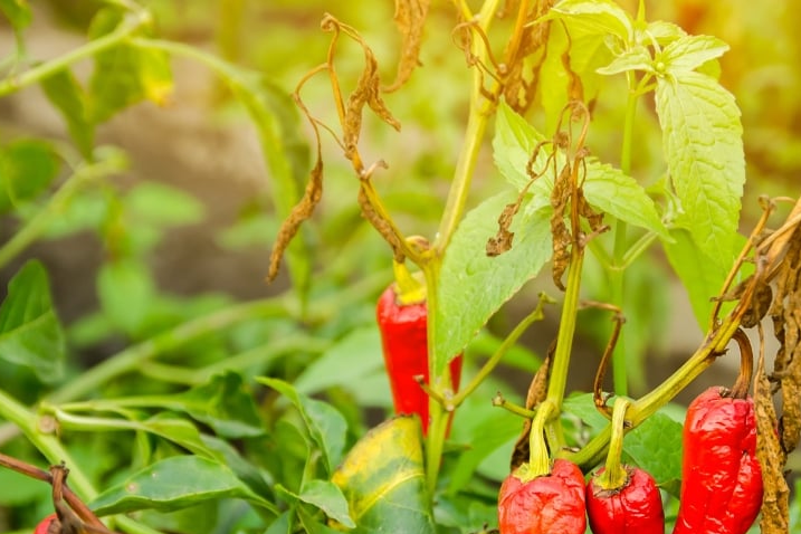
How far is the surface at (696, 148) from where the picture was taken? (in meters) ~0.529m
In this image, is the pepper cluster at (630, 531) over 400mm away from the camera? yes
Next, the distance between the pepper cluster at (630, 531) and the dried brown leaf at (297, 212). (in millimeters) ~155mm
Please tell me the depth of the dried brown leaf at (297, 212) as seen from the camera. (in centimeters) ~56.1cm
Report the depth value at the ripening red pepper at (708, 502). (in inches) ~20.8in
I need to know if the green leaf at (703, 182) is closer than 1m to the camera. yes
